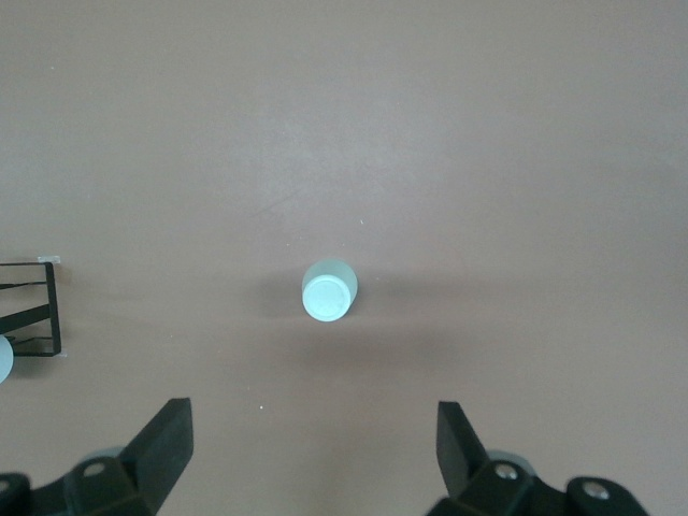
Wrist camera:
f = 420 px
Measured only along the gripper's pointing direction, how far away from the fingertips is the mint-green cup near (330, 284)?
32.3 cm along the approach axis.
